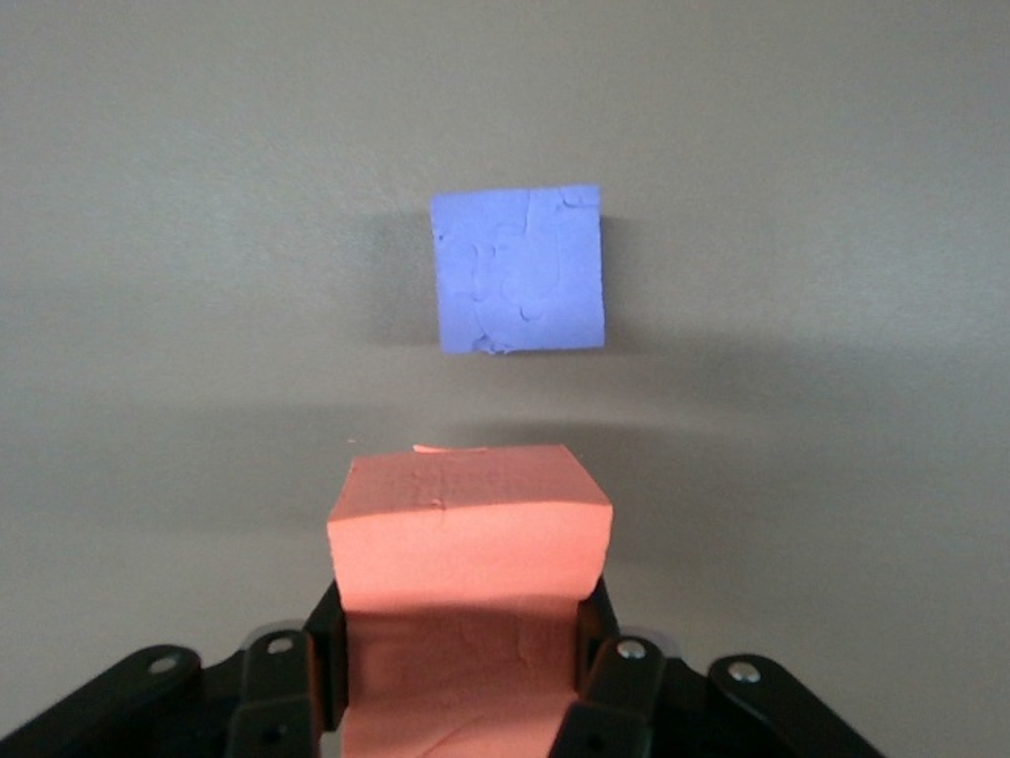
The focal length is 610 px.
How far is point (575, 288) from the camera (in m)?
0.225
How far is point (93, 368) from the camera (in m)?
0.288
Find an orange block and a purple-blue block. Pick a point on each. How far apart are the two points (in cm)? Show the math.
Orange block: at (471, 551), depth ≈ 13.1 cm
Purple-blue block: at (516, 251), depth ≈ 22.3 cm
Difference across the image ≈ 8.5 cm
Depth difference = 22.3 − 13.1 = 9.2 cm
Straight-line distance = √(difference across the image² + depth difference²) = √(8.5² + 9.2²) = 12.5 cm
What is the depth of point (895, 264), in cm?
28.1
